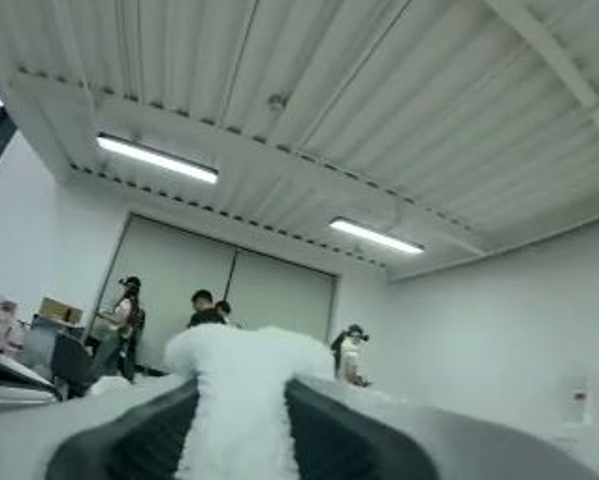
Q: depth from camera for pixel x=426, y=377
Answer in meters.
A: 3.741 m
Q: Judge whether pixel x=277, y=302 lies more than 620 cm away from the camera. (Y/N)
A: N
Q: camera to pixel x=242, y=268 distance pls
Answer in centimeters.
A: 432.5 cm
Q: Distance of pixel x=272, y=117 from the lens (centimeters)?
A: 216.6 cm
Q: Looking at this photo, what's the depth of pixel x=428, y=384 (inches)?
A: 144.2 in
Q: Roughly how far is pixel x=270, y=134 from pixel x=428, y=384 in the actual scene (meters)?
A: 3.756 m
